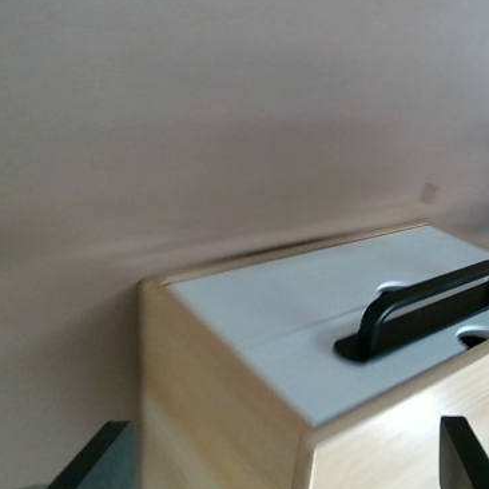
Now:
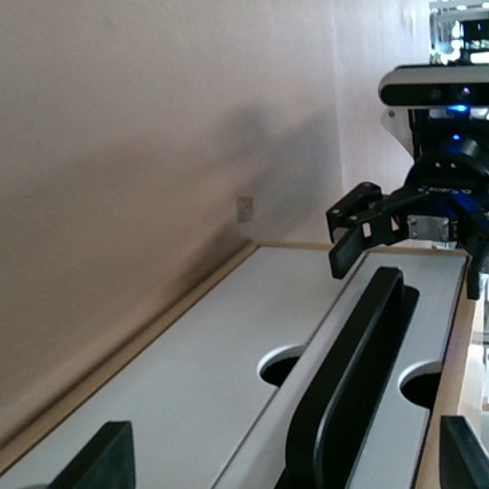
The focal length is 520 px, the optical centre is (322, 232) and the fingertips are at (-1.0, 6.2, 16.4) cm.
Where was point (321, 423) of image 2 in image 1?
[387, 309]
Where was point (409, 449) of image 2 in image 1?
[437, 357]
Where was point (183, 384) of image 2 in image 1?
[330, 274]
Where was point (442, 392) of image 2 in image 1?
[482, 346]
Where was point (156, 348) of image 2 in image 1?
[326, 251]
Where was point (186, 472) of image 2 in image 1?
[310, 310]
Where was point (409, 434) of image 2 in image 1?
[443, 353]
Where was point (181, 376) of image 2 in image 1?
[331, 270]
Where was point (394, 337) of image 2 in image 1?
[475, 308]
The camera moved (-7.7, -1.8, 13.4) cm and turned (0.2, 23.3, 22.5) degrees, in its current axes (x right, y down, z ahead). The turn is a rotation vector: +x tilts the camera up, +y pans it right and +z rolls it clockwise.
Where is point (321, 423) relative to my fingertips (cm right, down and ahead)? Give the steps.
Same point in image 1: (387, 309)
Lens distortion: small
Corrected for the turn = (387, 309) rotated by (-0.2, -23.3, -22.5) degrees = (203, 323)
Shift in x = 203 − 321 = -118 px
Pixels from centre = 203 − 322 = -119 px
Depth = (focal length × move right − pixels from centre × move ahead) ÷ shift = (520 × (-7.7) − (-119) × 13.4) ÷ (-118) = (-4004 − (-1594.6)) ÷ (-118) = -2409.4 ÷ (-118) = 20.4 cm
Right of the camera = (x − centre x) × depth ÷ focal length = (321 − 322) × 20.4 ÷ 520 = 0.0 cm
Down from the camera = (y − centre y) × depth ÷ focal length = (423 − 232) × 20.4 ÷ 520 = 7.5 cm
Offset = (right, down, depth) − fingertips = (0.0, 7.5, 20.4) − (-1.0, 6.2, 16.4) = (1.0, 1.3, 4.0) cm
Between the fingers? no
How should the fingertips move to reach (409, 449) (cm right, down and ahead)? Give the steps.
Same point in image 1: (437, 357)
Lens distortion: small
Corrected for the turn = (437, 357) rotated by (-0.2, -23.3, -22.5) degrees = (267, 344)
Shift in x = 267 − 409 = -142 px
Pixels from centre = 267 − 322 = -55 px
Depth = (focal length × move right − pixels from centre × move ahead) ÷ shift = (520 × (-7.7) − (-55) × 13.4) ÷ (-142) = (-4004 − (-737)) ÷ (-142) = -3267 ÷ (-142) = 23.0 cm
Right of the camera = (x − centre x) × depth ÷ focal length = (409 − 322) × 23.0 ÷ 520 = 3.8 cm
Down from the camera = (y − centre y) × depth ÷ focal length = (449 − 232) × 23.0 ÷ 520 = 9.6 cm
Offset = (right, down, depth) − fingertips = (3.8, 9.6, 23.0) − (-1.0, 6.2, 16.4) = (4.8, 3.4, 6.6) cm
Between the fingers? no
